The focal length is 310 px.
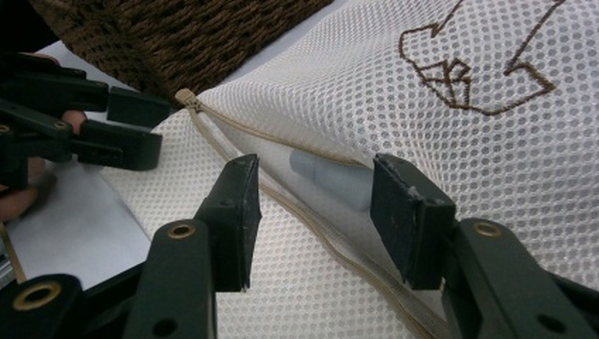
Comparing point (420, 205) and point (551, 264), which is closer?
point (420, 205)

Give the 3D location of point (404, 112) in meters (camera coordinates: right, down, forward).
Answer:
(0.044, -0.024, 0.127)

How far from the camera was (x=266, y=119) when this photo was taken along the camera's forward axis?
0.171 m

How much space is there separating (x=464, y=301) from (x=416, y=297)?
0.059 metres

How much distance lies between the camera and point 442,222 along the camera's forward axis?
72 mm

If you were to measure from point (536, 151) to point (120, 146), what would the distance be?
19.7cm

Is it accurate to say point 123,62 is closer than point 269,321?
No

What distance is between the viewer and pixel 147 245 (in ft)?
0.584

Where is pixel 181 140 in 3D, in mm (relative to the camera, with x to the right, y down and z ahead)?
(-74, -18, 194)

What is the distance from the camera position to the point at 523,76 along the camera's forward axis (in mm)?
126

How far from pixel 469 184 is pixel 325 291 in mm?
76

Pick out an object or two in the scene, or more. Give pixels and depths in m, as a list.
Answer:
- gaping zipper [311, 212]: 0.165 m

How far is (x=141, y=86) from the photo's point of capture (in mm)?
266

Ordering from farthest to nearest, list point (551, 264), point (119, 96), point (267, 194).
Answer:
point (119, 96), point (267, 194), point (551, 264)

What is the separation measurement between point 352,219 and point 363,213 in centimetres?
1.2

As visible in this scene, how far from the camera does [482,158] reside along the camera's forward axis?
0.108 meters

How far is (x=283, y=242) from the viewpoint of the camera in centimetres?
15.7

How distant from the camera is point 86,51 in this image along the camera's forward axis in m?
0.302
